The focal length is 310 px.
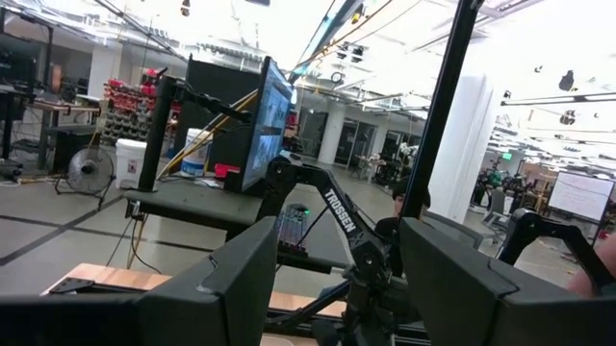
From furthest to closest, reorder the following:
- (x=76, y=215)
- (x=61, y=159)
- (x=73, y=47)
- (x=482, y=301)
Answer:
(x=73, y=47), (x=61, y=159), (x=76, y=215), (x=482, y=301)

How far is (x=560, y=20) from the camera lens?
10.648ft

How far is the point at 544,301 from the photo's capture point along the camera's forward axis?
0.165ft

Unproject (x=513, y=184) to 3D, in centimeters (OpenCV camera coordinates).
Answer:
(319.0, 12.8, 486.6)

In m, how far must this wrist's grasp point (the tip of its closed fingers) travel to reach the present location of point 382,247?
0.54

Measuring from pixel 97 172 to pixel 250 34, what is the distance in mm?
2845

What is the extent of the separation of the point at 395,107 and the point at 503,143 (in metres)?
1.77

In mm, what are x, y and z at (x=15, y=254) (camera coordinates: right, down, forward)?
(-1996, 531, 2091)

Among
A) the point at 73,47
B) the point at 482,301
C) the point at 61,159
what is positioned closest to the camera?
the point at 482,301

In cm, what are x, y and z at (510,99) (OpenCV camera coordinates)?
(298.6, -114.4, 461.6)

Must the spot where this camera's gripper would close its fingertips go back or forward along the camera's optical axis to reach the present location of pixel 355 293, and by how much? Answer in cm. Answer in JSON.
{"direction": "forward", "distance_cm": 50.3}

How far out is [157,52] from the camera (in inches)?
179.57

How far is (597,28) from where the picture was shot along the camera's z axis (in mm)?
3217

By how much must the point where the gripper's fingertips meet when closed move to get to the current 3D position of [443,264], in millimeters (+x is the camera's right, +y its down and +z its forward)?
(22, 3, -33)

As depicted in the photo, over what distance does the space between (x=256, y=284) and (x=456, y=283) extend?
0.155 feet

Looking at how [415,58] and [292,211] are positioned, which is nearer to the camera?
[292,211]

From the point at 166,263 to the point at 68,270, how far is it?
60.8 cm

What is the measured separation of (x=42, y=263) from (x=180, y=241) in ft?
3.16

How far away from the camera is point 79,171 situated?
316.4 centimetres

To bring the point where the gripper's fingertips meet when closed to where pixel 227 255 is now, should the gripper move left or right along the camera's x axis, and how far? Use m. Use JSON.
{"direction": "left", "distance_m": 0.030}

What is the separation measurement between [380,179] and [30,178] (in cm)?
457.3

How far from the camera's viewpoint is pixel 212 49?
471.3 centimetres

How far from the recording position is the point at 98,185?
10.623ft

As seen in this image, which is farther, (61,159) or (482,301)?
(61,159)

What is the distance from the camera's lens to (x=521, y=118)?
15.067 ft

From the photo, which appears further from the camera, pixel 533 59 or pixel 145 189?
pixel 533 59

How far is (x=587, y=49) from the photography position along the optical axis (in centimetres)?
352.4
